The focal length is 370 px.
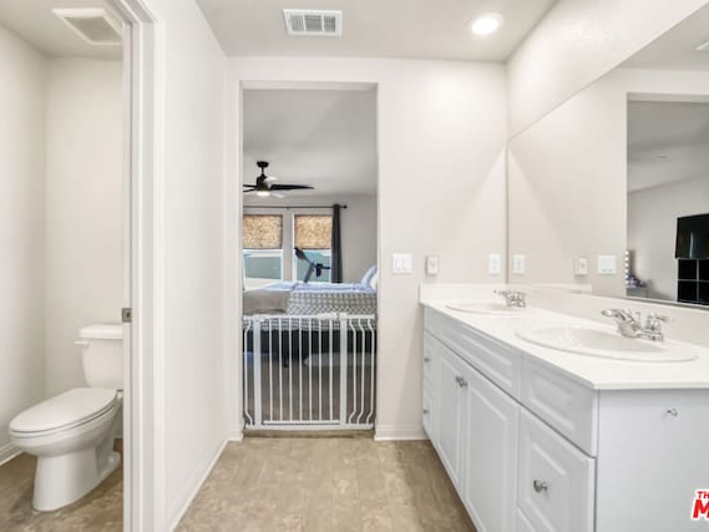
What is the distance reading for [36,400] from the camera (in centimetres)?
218

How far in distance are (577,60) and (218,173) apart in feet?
6.27

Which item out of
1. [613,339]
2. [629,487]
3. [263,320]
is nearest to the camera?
[629,487]

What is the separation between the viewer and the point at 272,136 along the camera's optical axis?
385 cm

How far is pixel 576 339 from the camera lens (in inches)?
54.8

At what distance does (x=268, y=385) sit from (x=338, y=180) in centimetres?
361

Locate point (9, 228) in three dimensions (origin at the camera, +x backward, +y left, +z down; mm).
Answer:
(-2031, 1923, -209)

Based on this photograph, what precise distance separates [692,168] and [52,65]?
323 centimetres

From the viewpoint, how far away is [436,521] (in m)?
1.58

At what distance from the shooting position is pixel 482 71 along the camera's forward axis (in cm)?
233

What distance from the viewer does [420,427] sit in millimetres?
2297

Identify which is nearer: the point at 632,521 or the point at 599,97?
the point at 632,521

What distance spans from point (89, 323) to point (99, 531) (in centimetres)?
119

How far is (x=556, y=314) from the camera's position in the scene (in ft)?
6.01

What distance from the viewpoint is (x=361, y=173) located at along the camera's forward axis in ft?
17.7

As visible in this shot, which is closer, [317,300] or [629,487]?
[629,487]

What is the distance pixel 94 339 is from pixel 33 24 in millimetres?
1722

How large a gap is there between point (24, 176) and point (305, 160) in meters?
3.03

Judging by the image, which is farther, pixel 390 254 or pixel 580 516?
pixel 390 254

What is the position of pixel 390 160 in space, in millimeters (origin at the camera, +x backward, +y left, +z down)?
(-2286, -226, -662)

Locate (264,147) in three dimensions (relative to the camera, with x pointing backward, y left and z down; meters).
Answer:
(-4.23, 1.04, -1.37)

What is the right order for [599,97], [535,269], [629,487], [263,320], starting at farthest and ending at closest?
1. [263,320]
2. [535,269]
3. [599,97]
4. [629,487]

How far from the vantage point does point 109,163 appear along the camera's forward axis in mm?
2231
